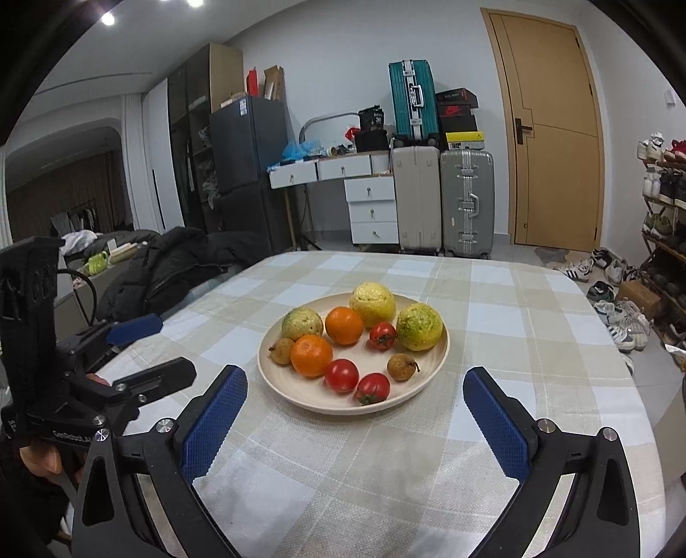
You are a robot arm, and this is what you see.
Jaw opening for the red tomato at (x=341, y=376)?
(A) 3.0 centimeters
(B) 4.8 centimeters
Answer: A
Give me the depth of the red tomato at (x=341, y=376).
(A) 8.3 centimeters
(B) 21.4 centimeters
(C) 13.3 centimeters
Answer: B
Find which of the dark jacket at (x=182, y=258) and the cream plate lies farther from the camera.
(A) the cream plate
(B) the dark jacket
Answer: B
